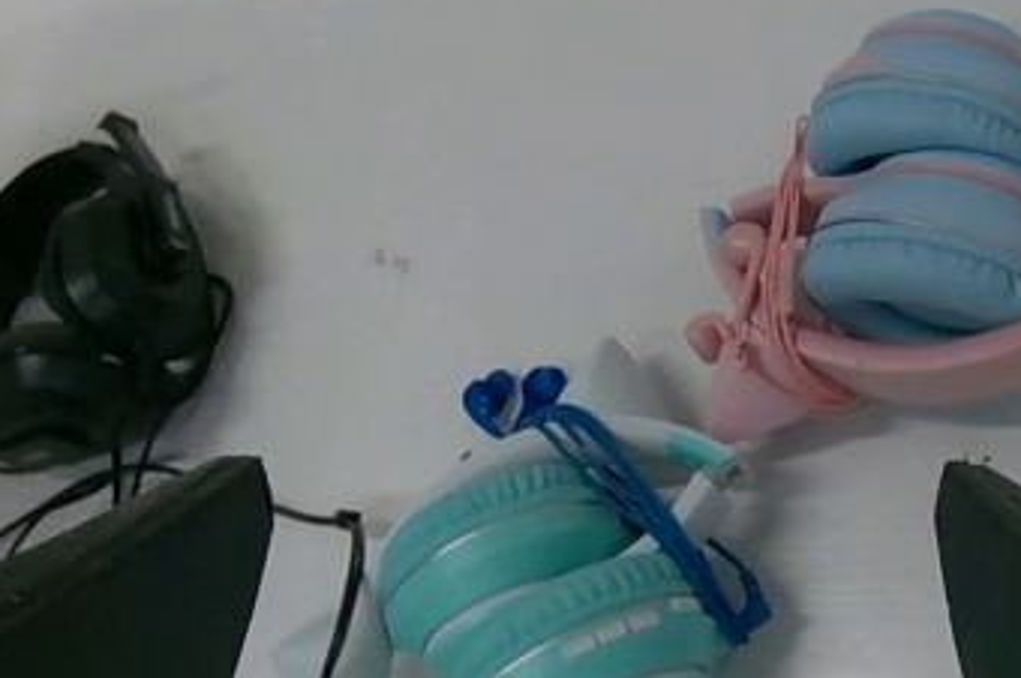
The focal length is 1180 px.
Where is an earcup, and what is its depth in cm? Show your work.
Position in the image: (46, 403)
Opposite edges: (14, 327), (79, 456)
Size in the image = sqrt((79 - 14)**2 + (456 - 327)**2) = 144 px
Physical size ~ 6.2 cm
Distance from the camera = focal length * physical size / size in the image = 1180 * 6.2 / 144 = 50.8 cm
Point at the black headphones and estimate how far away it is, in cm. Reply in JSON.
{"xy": [91, 232], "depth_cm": 51.7}
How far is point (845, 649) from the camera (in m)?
0.39
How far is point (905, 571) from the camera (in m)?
0.39
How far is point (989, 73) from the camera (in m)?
0.36
